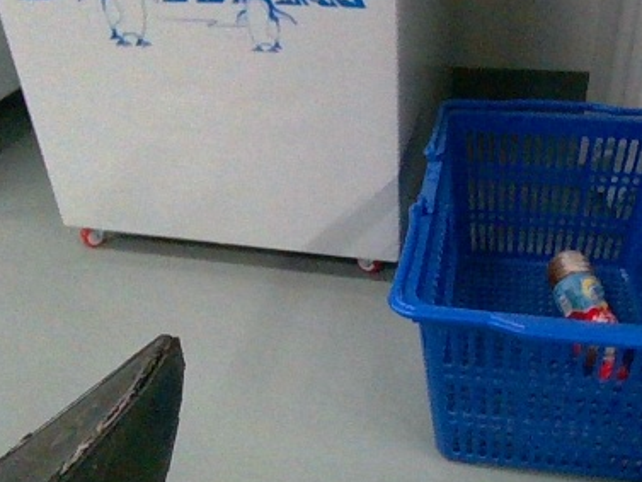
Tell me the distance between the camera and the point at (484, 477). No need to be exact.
Roughly 700 millimetres
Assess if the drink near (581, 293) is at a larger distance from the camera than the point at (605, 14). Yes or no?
No
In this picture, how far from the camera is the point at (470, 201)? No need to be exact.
Roughly 929 millimetres
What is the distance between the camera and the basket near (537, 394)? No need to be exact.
Roughly 624 millimetres
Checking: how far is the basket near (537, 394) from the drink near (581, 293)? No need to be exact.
Roughly 234 millimetres
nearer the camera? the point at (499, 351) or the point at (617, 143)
The point at (499, 351)
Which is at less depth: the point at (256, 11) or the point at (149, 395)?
The point at (149, 395)
